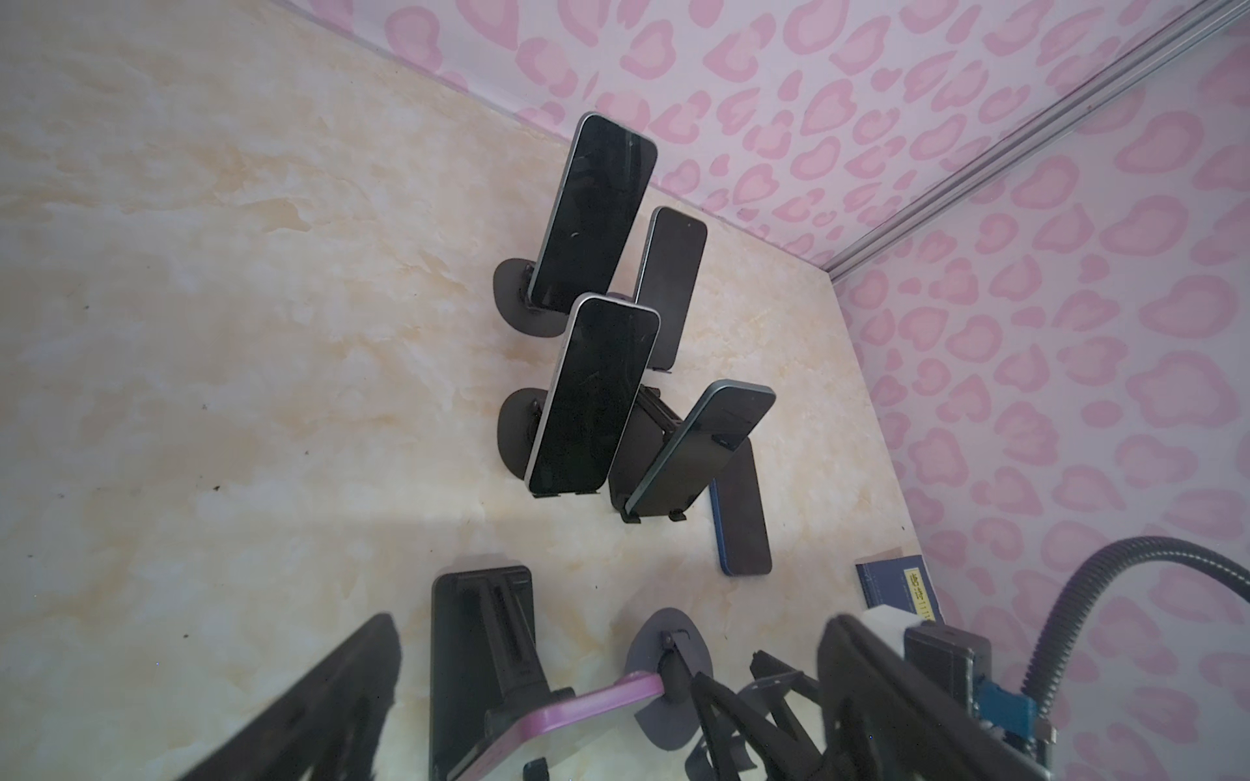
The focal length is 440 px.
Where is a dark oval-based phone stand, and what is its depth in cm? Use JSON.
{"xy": [514, 272], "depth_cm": 43.4}
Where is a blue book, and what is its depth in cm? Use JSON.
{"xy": [896, 584], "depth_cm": 57.2}
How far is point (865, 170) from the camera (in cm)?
68.9
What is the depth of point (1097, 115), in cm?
60.2
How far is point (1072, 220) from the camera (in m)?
0.614
